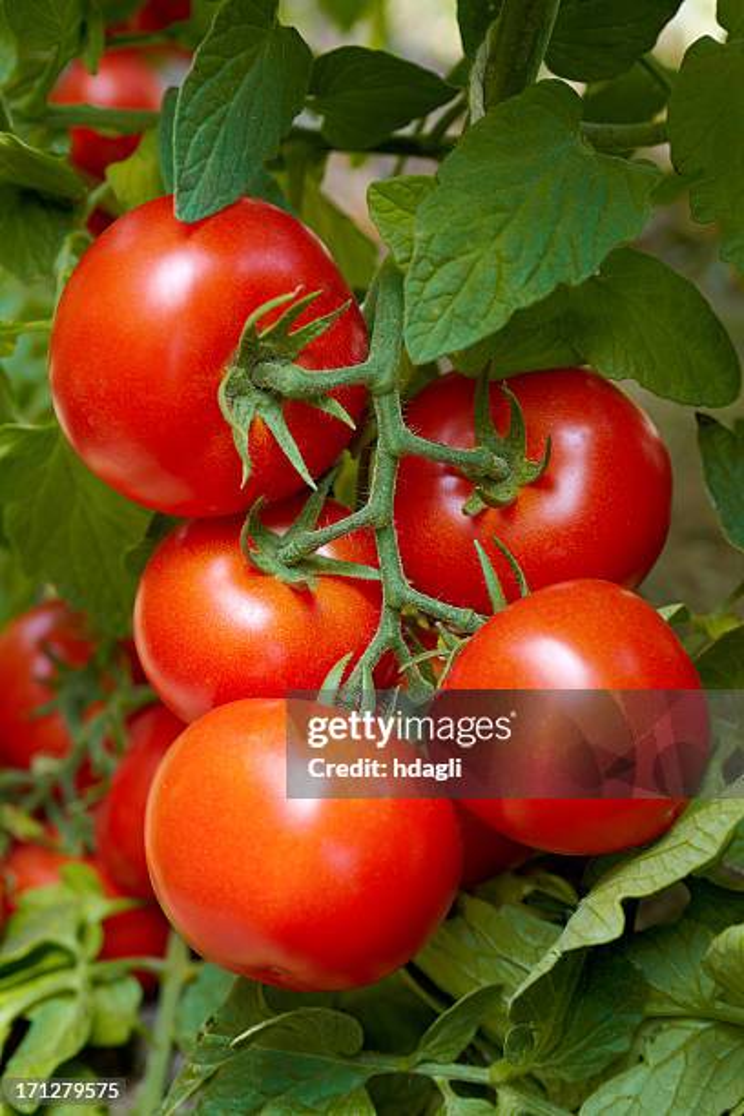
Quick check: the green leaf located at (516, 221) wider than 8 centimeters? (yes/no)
no
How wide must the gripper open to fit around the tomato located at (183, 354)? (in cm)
7.3 centimeters
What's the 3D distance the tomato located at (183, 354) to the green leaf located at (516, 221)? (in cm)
8.1 centimeters
